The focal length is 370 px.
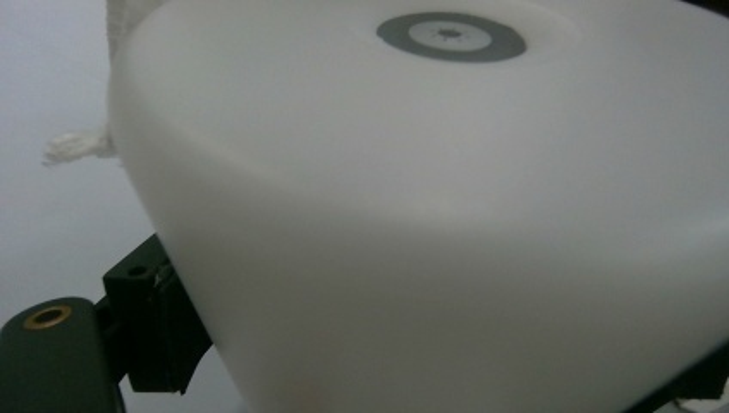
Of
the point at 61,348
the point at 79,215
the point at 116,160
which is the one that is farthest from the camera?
the point at 116,160

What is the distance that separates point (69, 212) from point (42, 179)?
2.6 cm

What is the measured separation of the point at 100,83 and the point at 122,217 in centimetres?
13.5

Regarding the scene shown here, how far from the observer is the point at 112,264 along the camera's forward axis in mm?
168

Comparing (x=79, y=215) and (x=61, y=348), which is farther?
(x=79, y=215)

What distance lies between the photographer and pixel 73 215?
0.177 m

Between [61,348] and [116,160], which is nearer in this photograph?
[61,348]

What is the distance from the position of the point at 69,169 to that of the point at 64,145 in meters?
0.021

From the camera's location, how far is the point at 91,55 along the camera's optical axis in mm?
283

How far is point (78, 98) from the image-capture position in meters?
0.241

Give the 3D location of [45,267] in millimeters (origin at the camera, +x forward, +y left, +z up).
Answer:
(154, 133, -25)

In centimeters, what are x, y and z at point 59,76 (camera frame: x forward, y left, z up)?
(24.9, 20.5, 8.7)

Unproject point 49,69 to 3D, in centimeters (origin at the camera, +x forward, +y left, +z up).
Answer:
(24.9, 21.2, 9.2)

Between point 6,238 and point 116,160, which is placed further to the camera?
point 116,160

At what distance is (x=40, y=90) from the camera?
0.758 ft

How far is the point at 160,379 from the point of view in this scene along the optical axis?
0.080 m

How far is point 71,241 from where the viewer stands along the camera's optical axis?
167 mm

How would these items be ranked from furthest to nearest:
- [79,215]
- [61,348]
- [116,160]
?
[116,160]
[79,215]
[61,348]

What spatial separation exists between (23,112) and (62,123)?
18mm

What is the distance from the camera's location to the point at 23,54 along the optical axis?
250 millimetres

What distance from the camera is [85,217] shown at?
0.179 metres

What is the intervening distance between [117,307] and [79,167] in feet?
0.548

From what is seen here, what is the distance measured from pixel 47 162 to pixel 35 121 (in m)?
0.037
